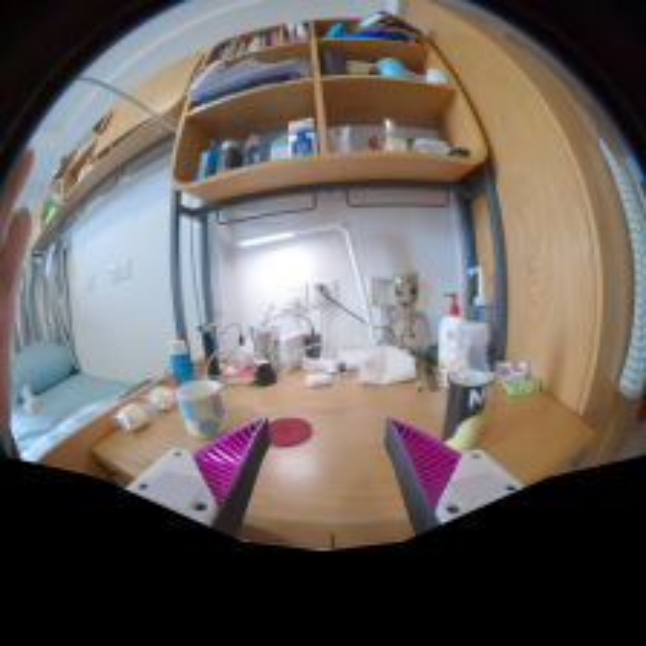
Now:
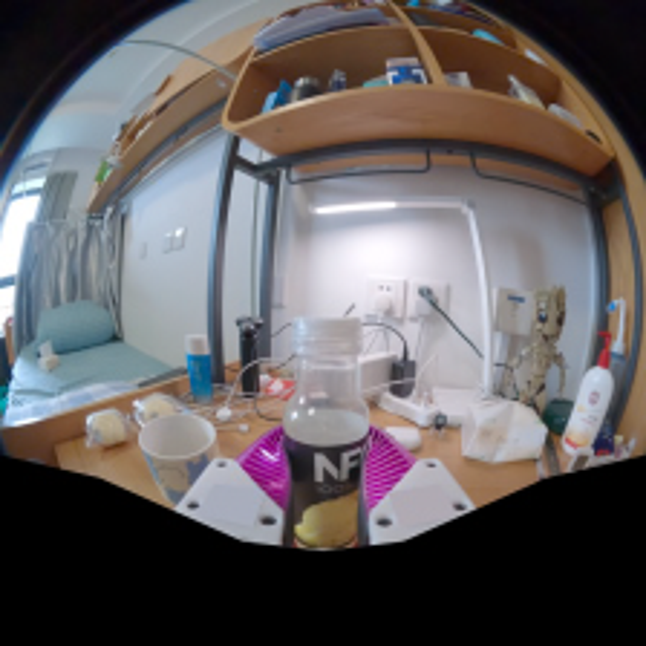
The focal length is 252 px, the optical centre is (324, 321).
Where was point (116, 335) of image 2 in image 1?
[74, 368]
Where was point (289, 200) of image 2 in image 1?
[217, 232]
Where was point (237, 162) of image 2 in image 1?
[181, 211]
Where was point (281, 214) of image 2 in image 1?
[213, 246]
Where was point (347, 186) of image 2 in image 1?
[262, 219]
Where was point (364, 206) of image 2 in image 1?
[277, 235]
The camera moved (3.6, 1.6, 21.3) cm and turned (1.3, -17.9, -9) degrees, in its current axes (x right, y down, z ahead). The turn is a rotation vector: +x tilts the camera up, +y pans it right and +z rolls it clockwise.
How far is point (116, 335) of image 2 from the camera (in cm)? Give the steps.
In image 1: (74, 368)
Lens distortion: too large to triangulate
Depth ≈ 120.6 cm
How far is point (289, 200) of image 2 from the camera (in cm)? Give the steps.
In image 1: (217, 232)
Lens distortion: too large to triangulate
Depth ≈ 61.6 cm
